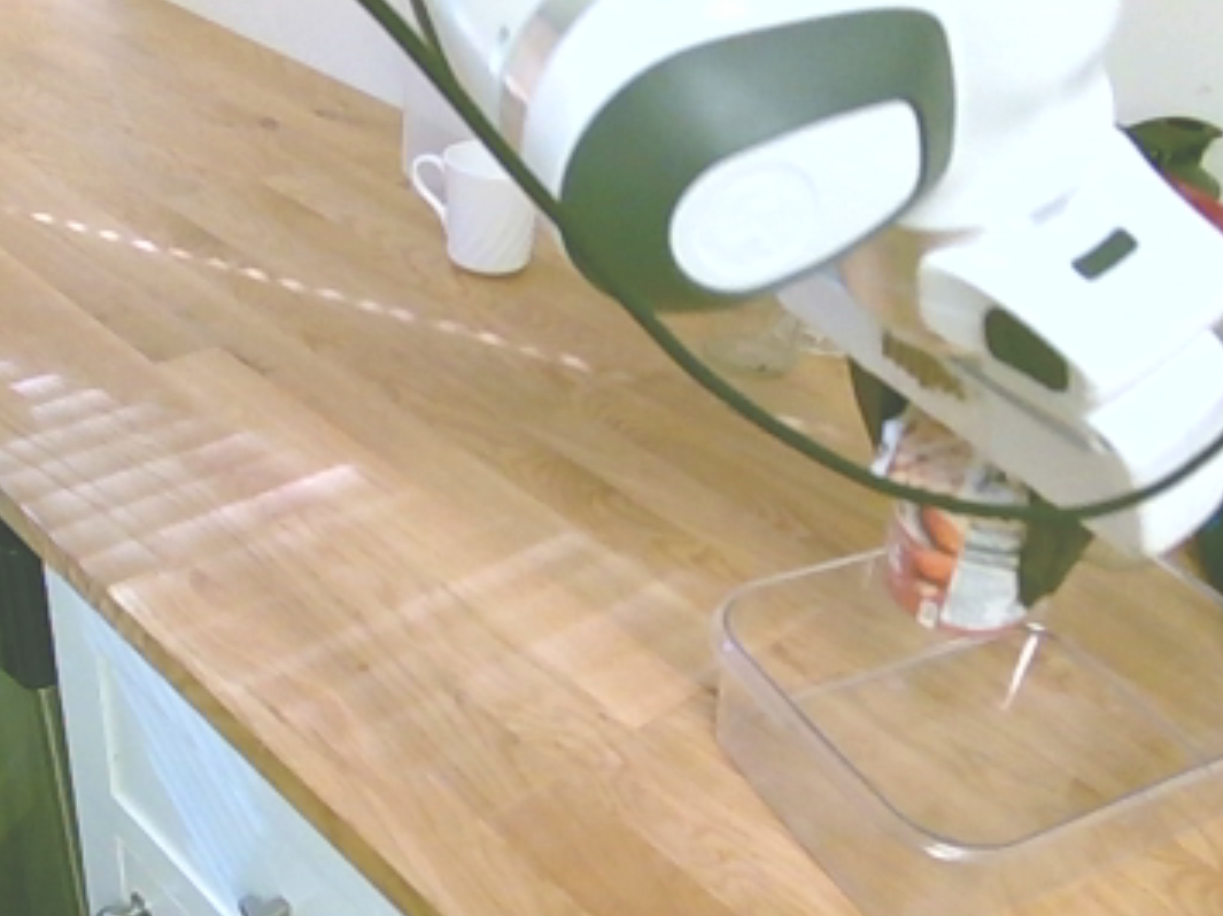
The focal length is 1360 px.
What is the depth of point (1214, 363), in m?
0.412
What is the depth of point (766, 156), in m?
0.339
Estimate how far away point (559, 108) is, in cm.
35.1
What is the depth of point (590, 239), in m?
0.361
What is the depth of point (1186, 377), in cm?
41.0
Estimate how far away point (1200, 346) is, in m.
0.411
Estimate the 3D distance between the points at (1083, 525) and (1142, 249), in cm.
14.8
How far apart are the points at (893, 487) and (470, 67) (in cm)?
29.4
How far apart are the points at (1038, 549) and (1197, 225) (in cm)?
15.7
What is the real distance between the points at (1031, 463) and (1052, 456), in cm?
1.4
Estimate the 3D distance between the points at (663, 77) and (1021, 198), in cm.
12.9
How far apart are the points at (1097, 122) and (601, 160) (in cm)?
15.7
